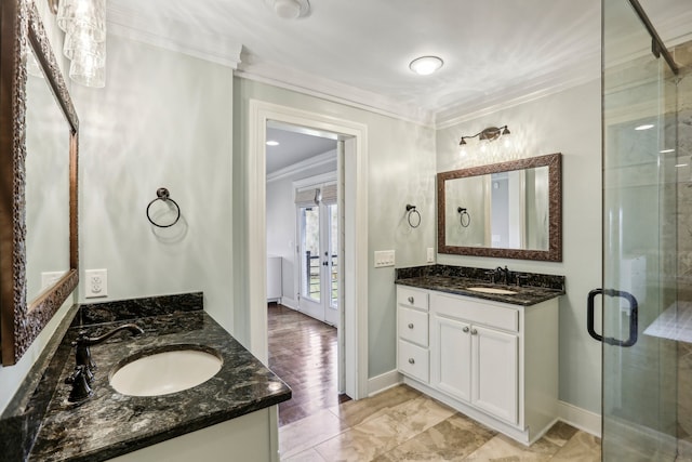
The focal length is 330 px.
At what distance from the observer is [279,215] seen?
5977 mm

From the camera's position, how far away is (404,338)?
273 cm

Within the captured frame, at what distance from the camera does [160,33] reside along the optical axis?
5.52ft

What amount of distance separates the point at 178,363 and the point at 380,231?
1.79m

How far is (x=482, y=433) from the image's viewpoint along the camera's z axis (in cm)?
214

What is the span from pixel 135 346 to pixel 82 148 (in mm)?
946

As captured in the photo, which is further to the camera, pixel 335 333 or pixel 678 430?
pixel 335 333

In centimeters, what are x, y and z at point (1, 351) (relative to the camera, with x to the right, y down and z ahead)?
(-61, 21, 58)

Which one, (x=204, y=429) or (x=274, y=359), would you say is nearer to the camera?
(x=204, y=429)

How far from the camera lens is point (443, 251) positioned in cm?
302

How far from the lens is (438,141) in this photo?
312 cm

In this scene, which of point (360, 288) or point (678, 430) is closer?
point (678, 430)

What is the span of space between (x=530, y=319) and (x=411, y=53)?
70.7 inches

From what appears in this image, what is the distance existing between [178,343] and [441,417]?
1.90 metres

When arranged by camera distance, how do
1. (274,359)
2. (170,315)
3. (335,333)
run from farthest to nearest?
(335,333) → (274,359) → (170,315)

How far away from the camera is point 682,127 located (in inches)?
66.9

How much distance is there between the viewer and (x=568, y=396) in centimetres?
225

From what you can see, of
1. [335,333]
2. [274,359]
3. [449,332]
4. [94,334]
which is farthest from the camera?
[335,333]

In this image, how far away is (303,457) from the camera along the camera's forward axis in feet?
6.30

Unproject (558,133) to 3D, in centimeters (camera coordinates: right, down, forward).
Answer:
(149, -68, 231)

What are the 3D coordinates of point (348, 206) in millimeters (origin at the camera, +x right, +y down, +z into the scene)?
(22, -201, 2660)

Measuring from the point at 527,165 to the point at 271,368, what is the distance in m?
2.85

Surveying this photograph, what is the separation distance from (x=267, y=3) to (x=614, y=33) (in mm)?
1532
